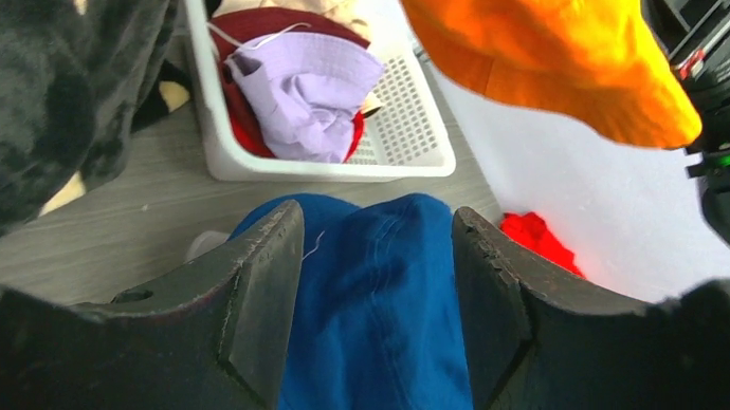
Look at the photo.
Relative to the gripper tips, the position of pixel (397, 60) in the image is higher.
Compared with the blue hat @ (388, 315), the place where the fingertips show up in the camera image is higher.
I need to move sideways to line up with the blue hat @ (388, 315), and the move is 0.6 cm to the right.
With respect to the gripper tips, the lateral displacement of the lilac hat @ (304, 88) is 9.3 cm to the left.
